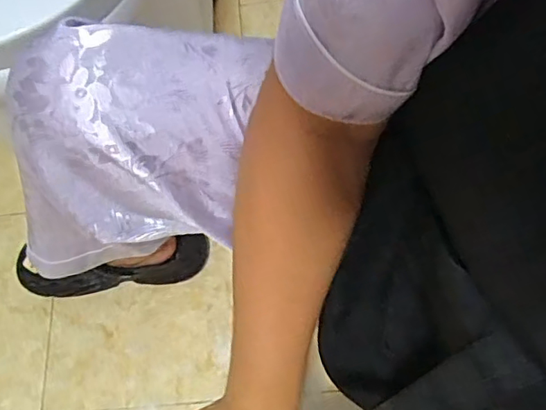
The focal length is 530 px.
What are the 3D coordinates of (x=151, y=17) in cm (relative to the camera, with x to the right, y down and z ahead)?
(-25.4, -38.7, 108.2)

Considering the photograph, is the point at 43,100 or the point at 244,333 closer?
the point at 43,100

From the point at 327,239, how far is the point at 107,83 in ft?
0.558

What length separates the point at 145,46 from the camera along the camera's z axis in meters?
0.348

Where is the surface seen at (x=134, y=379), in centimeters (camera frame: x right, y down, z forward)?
(-19.5, 24.0, 74.7)

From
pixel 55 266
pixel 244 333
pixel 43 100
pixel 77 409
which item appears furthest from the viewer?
pixel 77 409

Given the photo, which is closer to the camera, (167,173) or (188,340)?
(167,173)

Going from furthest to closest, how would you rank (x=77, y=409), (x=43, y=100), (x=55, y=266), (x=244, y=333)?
(x=77, y=409) > (x=55, y=266) > (x=244, y=333) > (x=43, y=100)

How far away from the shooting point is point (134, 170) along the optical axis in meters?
0.345

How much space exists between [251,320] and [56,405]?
52.3cm

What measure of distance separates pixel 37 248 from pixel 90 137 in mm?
292

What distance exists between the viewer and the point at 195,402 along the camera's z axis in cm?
72.1

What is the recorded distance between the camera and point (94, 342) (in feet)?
2.570

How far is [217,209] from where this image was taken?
38.6 centimetres

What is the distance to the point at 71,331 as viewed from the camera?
0.792m

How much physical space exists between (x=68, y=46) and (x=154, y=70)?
0.055m

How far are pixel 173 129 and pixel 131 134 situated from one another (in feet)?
0.088

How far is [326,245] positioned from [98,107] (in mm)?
168

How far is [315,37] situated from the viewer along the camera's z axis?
0.261 metres

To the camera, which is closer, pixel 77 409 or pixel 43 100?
pixel 43 100

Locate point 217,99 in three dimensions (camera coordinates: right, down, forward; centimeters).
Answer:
(-3.8, -7.1, 35.5)

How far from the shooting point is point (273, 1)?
1.042m

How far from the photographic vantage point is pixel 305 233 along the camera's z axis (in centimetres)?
33.5
